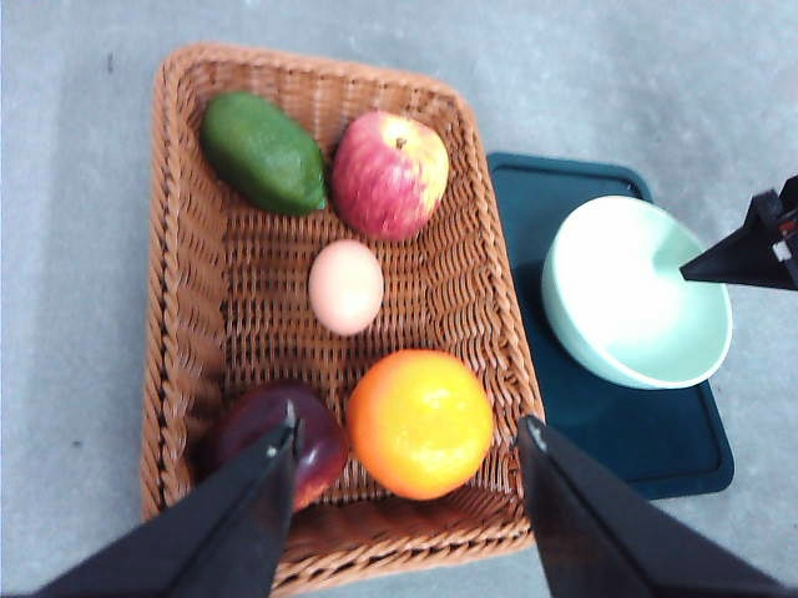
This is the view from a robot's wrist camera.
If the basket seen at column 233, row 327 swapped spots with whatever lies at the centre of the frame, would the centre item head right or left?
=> Left
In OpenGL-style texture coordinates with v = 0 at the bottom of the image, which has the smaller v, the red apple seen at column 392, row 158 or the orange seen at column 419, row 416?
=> The orange
